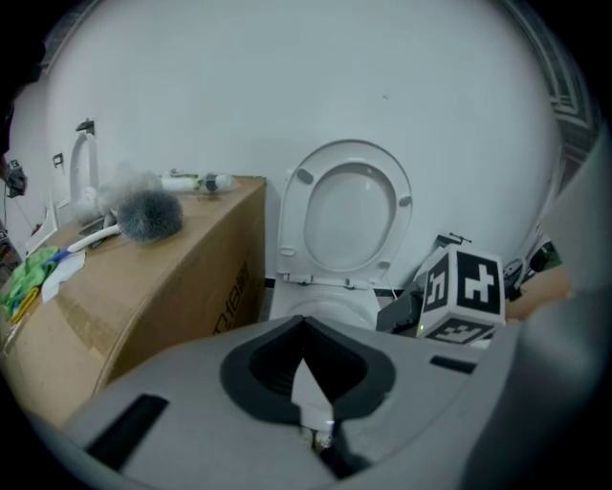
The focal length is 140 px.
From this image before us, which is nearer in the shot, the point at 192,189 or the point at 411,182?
the point at 192,189

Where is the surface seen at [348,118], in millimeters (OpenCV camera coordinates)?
(150, -435, 389)

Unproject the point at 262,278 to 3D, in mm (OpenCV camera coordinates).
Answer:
(-211, 165, 695)

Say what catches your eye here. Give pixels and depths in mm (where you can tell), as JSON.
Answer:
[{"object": "brush", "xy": [145, 214]}, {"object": "upright lid", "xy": [350, 214], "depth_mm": 356}]

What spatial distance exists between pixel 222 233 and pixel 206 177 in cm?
21.7

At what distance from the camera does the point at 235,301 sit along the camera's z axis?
0.359 m

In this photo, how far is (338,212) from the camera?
0.355 m

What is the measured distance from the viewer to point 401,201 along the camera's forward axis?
32.3 centimetres

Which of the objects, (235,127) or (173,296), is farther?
(235,127)

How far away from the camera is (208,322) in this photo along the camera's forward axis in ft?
0.725

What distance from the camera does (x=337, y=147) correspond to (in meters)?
0.274

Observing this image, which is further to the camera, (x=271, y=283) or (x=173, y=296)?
(x=271, y=283)

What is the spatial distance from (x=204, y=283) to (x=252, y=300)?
1.213 feet

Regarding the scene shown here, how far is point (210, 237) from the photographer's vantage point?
0.210 metres

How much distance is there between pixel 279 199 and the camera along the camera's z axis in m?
0.562

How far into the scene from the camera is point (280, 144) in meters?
0.443

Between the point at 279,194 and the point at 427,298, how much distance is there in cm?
55.0

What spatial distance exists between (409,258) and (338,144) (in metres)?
0.787
